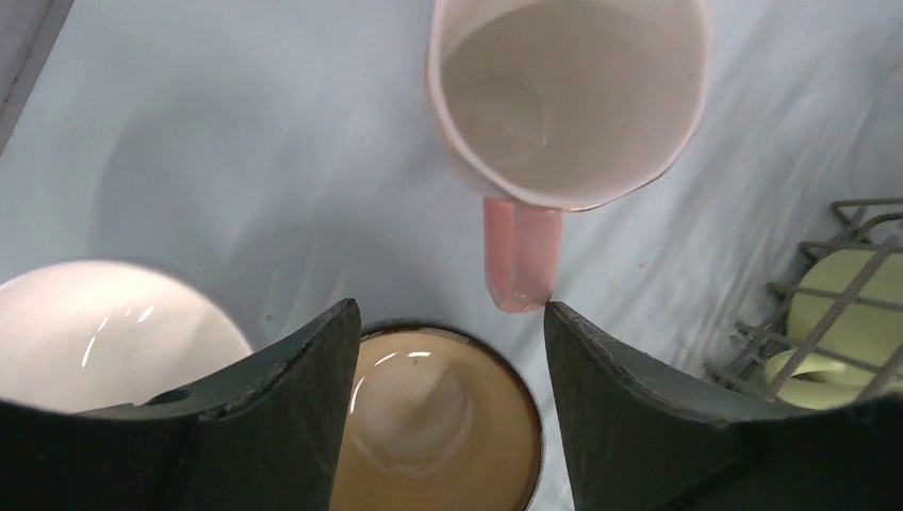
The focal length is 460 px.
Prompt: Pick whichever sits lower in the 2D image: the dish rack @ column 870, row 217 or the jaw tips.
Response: the jaw tips

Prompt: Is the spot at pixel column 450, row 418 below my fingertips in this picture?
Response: yes

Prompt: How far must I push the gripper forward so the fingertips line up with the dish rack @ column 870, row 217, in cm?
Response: 10.0

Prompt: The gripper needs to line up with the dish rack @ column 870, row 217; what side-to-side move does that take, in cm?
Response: right 24.2

